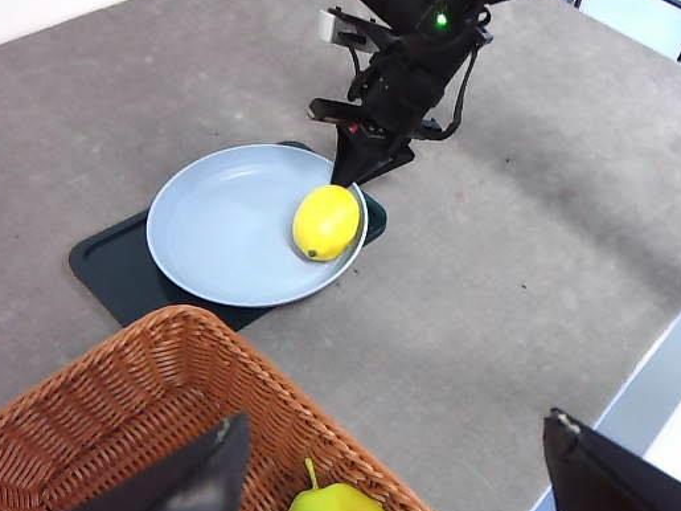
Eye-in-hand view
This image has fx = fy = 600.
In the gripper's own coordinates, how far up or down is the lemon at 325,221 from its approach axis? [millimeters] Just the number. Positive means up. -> -44
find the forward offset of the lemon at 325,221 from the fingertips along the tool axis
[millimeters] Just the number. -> 424
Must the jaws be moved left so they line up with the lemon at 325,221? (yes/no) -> Yes.
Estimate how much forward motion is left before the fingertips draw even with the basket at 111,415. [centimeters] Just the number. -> 27
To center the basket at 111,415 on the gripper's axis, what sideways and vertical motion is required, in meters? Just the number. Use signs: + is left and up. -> (+0.21, -0.16)
